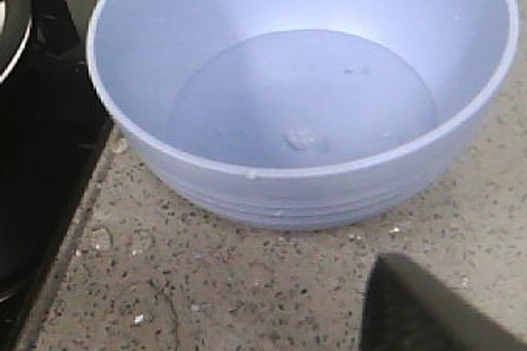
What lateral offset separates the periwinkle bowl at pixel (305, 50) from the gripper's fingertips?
Right by 2.4 in.

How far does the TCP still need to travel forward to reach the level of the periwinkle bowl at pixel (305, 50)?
8.8 in.

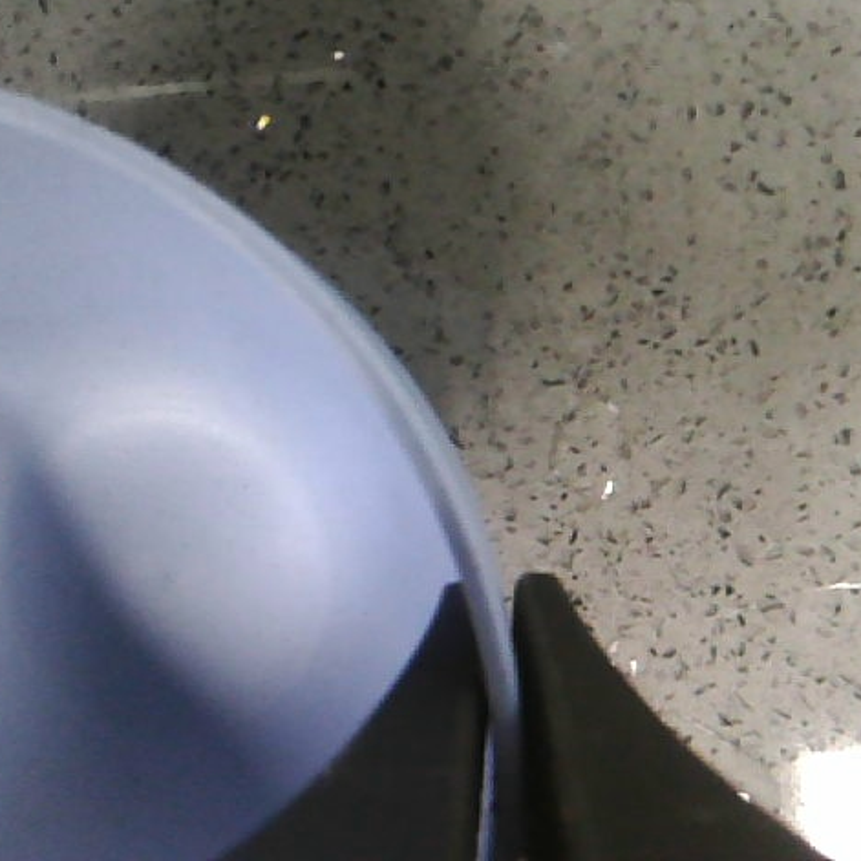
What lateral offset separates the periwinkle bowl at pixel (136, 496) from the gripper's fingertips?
Left by 2.4 in.

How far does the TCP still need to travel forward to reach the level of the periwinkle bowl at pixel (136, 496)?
1.3 in.

